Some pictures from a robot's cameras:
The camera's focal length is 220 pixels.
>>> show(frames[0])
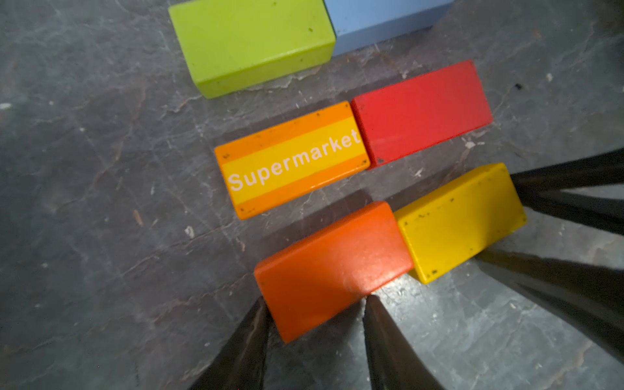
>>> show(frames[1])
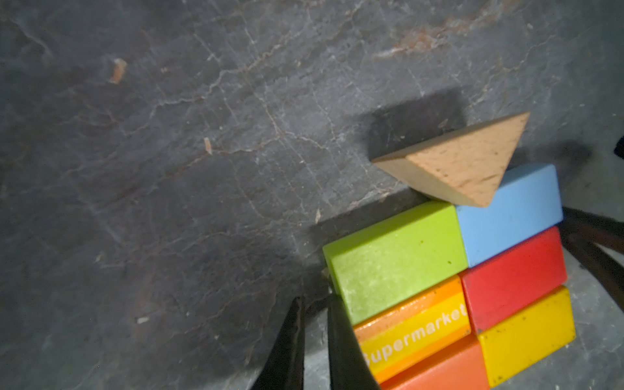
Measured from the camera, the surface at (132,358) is 8.7 cm away.
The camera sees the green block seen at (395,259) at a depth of 9.3 cm.
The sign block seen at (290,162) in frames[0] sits 8.7 cm from the camera.
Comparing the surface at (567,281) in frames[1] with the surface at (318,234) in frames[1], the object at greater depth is the surface at (567,281) in frames[1].
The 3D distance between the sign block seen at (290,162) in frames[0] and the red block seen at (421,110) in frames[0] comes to 6.2 cm.
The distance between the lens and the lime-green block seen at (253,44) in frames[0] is 8.8 cm.
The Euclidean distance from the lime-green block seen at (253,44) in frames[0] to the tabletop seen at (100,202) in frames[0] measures 8.8 cm.
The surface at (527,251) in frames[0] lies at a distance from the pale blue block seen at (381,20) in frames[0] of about 13.3 cm.
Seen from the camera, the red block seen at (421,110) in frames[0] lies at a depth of 9.6 cm.
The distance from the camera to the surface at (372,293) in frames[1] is 9.1 cm.
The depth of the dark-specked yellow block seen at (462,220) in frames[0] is 9.7 cm.
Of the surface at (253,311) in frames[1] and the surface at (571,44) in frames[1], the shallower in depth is the surface at (253,311) in frames[1].
